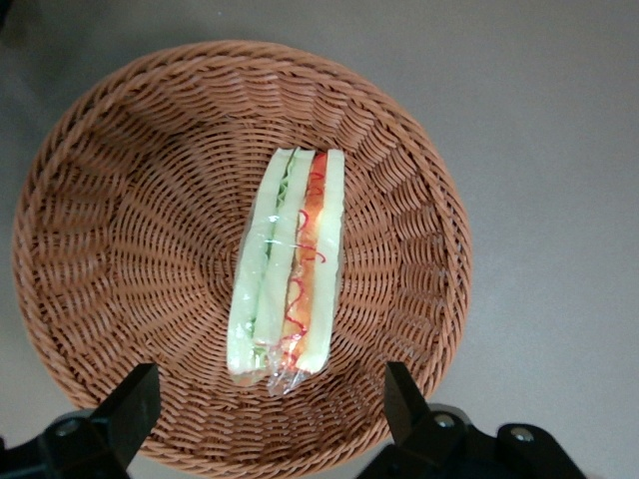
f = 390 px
Query: Left or right: which way must the jaws travel to line up with the reddish-brown basket at (101,199)? Use a full sentence.
Result: To line up with the reddish-brown basket at (101,199), the gripper must shift left.
Query: What is the lateral distance, with direction, from the gripper tips to the sandwich at (291,264), in centimeters? Use a full sentence.
Result: I need to move sideways to line up with the sandwich at (291,264), and the move is 0.4 cm to the left.
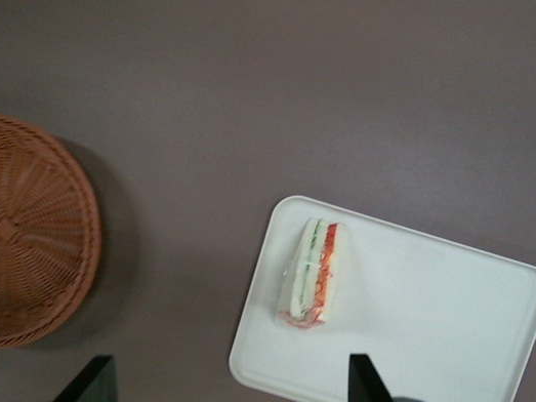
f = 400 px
Query: Left or right: which way must the jaws travel to line up with the tray at (436,324)? Use a full sentence.
Result: To line up with the tray at (436,324), the gripper must shift right.
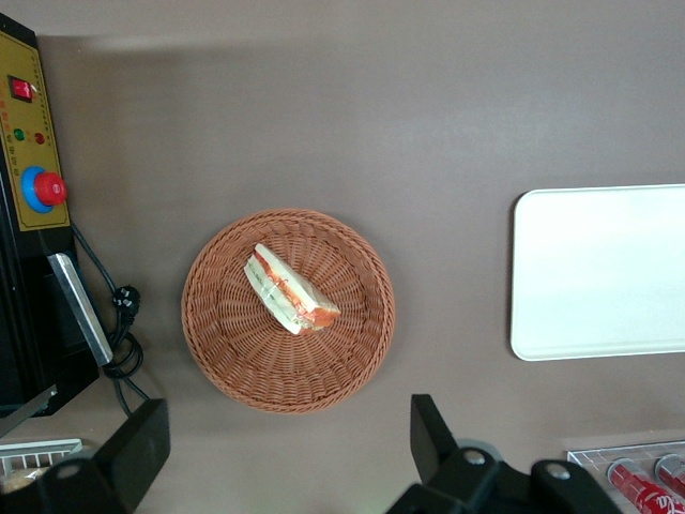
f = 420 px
Query: Left or right: which way must the jaws travel to line up with the sandwich at (289,292)? Use a full sentence.
Result: To line up with the sandwich at (289,292), the gripper must shift left.
